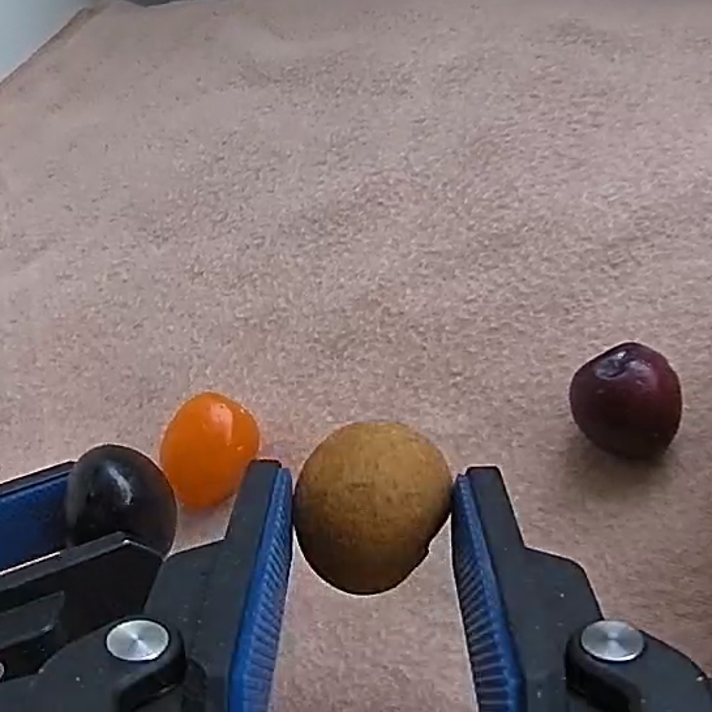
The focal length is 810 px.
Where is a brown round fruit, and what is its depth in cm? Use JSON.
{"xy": [374, 483], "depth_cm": 11.6}
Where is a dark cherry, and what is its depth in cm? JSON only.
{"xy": [621, 394], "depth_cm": 16.0}
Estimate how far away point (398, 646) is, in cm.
15.7
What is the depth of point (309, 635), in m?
0.17
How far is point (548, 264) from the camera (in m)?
0.21
